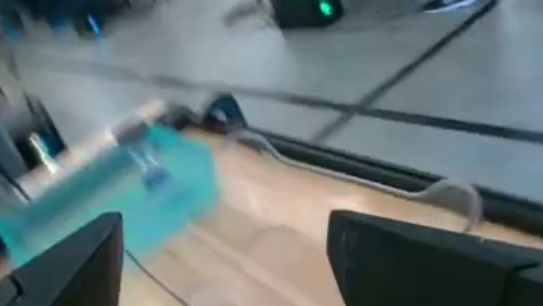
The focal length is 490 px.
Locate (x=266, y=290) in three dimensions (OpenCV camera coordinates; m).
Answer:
(-0.006, 0.124, 0.455)

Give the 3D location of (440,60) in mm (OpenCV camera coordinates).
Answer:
(834, -472, 2676)

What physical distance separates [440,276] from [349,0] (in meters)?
4.14

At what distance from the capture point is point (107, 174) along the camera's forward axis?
714mm

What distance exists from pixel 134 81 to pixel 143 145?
3.66 meters

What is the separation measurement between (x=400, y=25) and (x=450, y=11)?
0.28 m

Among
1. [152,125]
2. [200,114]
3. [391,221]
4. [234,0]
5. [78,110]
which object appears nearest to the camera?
[391,221]

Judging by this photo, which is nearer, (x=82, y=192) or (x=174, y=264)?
(x=174, y=264)

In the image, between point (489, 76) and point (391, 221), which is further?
point (489, 76)

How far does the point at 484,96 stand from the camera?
88.82 inches

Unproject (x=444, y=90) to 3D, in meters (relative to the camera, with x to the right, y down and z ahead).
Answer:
(0.765, -0.284, 2.396)

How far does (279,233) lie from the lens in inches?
20.37

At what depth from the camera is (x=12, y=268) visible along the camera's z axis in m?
0.61

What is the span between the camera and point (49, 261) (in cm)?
7.4

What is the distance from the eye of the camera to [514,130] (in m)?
2.00

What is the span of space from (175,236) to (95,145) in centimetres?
39.1

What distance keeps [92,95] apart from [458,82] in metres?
3.00

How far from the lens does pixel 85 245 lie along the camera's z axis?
3.20 inches

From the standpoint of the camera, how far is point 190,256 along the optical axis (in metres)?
0.53

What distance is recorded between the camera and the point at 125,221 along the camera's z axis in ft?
1.78

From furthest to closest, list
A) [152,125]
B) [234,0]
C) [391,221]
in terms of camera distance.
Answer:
1. [234,0]
2. [152,125]
3. [391,221]

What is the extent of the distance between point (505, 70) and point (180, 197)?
217.2 centimetres

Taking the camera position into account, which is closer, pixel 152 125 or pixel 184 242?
pixel 184 242
